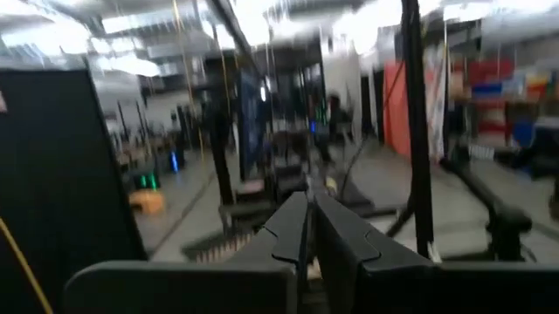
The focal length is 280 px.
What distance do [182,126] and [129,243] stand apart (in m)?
3.703

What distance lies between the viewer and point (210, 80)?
4941 mm

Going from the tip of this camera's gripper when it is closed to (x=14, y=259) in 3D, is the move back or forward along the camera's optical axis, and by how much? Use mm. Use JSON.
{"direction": "forward", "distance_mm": 1242}

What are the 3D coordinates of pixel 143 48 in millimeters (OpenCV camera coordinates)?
(-2289, -1859, 4648)

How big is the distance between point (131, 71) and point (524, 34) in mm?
5687

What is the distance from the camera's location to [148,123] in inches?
196.75

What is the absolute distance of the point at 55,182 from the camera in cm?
156.4

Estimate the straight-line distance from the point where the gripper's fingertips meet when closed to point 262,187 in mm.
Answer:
1181

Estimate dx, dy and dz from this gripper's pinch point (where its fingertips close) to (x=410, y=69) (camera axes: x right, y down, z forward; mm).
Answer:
(307, -245, 586)

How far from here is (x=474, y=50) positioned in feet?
12.817

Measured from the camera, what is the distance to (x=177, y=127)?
5.326 m

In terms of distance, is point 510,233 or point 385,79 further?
point 385,79

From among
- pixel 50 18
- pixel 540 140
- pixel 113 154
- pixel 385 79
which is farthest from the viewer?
pixel 385 79

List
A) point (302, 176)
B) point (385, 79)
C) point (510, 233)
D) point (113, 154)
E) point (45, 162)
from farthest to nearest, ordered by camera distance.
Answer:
point (385, 79) → point (113, 154) → point (45, 162) → point (510, 233) → point (302, 176)

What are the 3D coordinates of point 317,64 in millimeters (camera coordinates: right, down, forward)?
(613, -1647, 4865)

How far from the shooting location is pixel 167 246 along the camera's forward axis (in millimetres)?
3193

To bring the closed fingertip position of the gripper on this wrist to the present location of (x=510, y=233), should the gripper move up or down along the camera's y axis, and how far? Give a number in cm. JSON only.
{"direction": "down", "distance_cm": 18.7}

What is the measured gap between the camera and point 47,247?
1541mm

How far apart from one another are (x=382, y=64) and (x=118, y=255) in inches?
193.22

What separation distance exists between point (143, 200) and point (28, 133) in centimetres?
312.2

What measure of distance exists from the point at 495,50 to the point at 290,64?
9.556ft

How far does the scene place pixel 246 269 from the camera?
1.40 inches

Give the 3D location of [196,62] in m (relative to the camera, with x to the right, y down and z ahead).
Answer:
(-1.463, -1.693, 4.856)

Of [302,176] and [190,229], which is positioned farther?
[190,229]

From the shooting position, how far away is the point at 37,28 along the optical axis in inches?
149.92

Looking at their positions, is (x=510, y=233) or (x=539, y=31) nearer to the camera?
(x=510, y=233)

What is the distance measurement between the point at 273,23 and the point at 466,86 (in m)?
3.115
